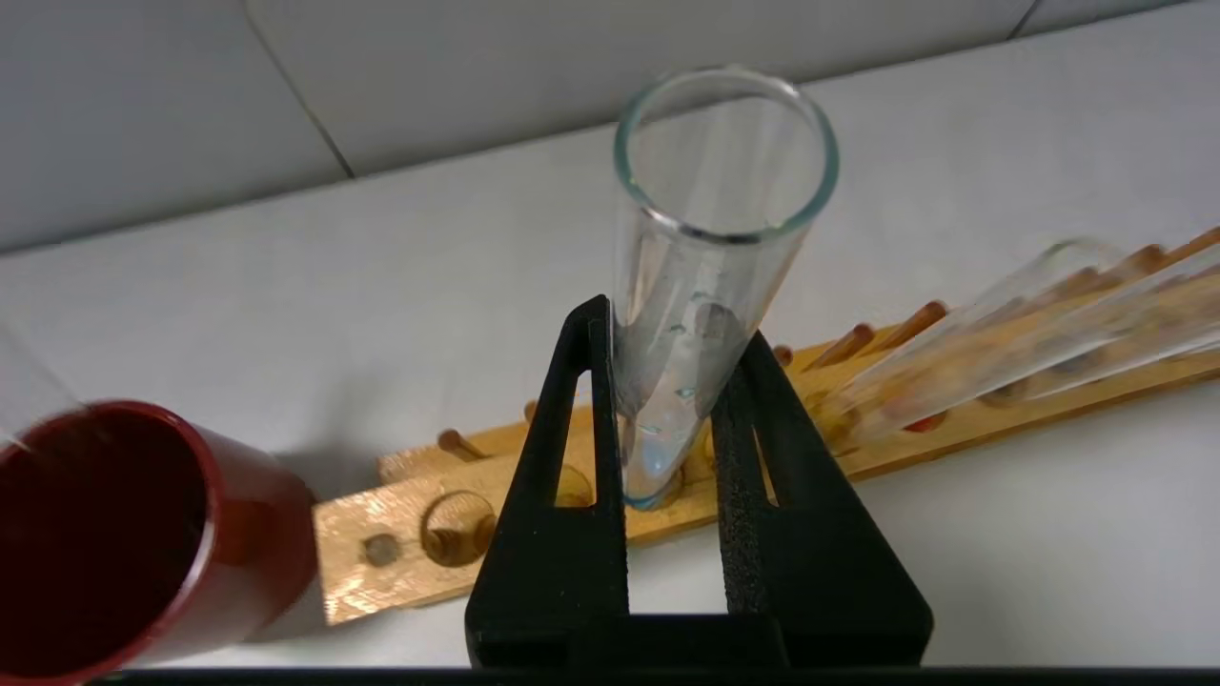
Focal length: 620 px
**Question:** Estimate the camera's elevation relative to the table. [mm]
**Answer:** 280 mm.

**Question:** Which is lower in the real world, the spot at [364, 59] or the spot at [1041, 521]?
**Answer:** The spot at [1041, 521].

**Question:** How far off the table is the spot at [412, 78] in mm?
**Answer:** 59 mm.

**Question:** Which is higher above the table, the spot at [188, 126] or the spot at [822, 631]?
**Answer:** The spot at [822, 631].

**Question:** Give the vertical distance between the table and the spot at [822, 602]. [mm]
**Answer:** 205 mm.

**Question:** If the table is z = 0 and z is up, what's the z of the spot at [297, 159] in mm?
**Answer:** 24 mm.

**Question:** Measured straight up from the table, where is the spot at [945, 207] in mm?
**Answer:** 0 mm.

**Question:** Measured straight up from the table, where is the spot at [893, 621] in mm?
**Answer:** 207 mm.

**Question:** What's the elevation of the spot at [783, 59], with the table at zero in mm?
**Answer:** 25 mm.

